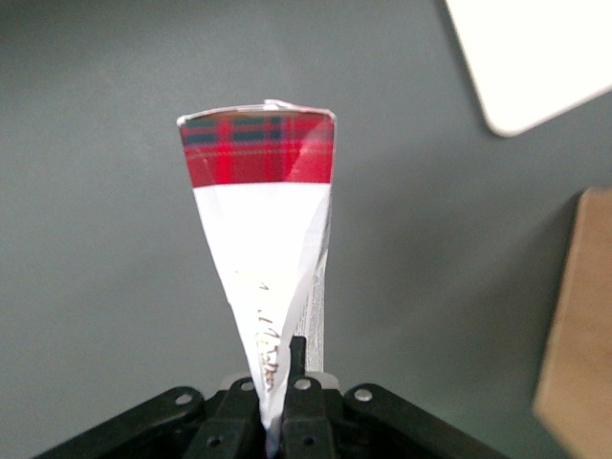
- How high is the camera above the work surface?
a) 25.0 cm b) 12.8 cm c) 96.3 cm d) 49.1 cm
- d
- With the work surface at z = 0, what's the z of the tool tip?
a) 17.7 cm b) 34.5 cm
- b
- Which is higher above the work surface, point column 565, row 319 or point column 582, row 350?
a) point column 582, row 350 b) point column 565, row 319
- a
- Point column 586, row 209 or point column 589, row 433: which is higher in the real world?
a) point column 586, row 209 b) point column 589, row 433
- b
